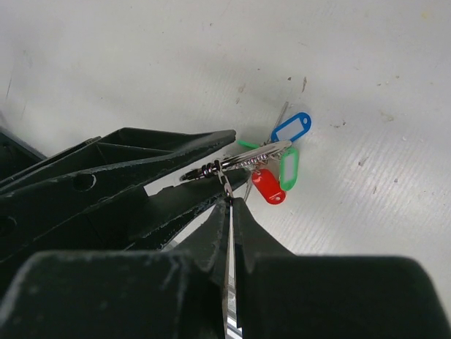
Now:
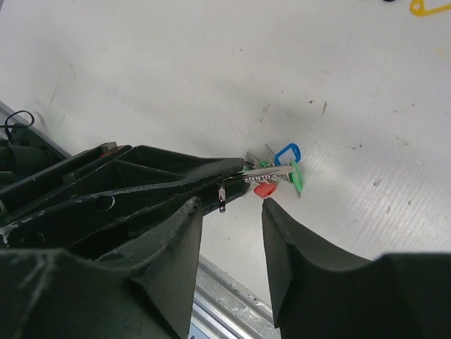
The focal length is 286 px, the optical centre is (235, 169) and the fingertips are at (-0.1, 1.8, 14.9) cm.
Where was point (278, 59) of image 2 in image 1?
[252, 33]
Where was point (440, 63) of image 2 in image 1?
[425, 29]
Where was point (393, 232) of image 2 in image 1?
[380, 212]
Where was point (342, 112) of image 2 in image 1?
[323, 88]
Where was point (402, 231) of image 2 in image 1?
[389, 210]
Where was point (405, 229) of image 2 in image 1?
[392, 208]
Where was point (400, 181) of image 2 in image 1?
[386, 159]
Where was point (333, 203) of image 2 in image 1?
[318, 185]
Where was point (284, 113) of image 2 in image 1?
[261, 92]
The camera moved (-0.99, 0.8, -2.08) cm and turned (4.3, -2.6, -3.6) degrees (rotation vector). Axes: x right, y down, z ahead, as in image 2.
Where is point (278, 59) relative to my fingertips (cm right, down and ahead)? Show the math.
Match in image 1: (252, 33)
Lens distortion: small
With the camera's turn undone = (252, 33) rotated by (-4.3, 2.6, 3.6) degrees = (272, 60)
Shift in x = 272 - 278 = -6 px, too small to triangulate
Estimated depth ≈ 33.4 cm
Right of the camera ≈ 5.2 cm
Down from the camera ≈ -12.9 cm
Offset = (right, down, depth) - fingertips = (5.2, -12.9, 33.4) - (-0.1, 1.8, 14.9) = (5.3, -14.7, 18.5) cm
Between the fingers? no
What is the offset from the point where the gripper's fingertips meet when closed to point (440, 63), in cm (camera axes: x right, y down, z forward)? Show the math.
Match in image 1: (425, 29)
Lens distortion: small
With the camera's turn undone = (425, 29) rotated by (-4.3, 2.6, 3.6) degrees = (446, 63)
Shift in x = 446 - 440 = 6 px, too small to triangulate
Estimated depth ≈ 27.6 cm
Right of the camera ≈ 20.1 cm
Down from the camera ≈ -10.4 cm
Offset = (right, down, depth) - fingertips = (20.1, -10.4, 27.6) - (-0.1, 1.8, 14.9) = (20.2, -12.2, 12.7) cm
Between the fingers? no
